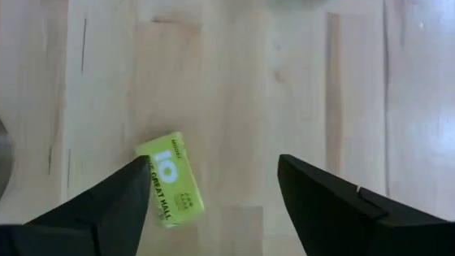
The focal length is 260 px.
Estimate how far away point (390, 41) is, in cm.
18.6
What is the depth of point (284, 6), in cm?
18.4
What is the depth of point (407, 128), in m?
0.186
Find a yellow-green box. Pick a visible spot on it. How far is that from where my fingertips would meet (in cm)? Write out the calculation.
Where the fingertips would meet: at (222, 170), depth ≈ 10.9 cm
Yellow-green box: at (171, 190), depth ≈ 16.1 cm
Forward = object depth - fingertip depth = 16.1 - 10.9 = 5.2 cm
Right of the fingertips ≈ -2.6 cm
Down from the fingertips ≈ 2.1 cm
Total distance = √(forward² + right² + down²) = √(5.2² + (-2.6)² + 2.1²) = 6.2 cm
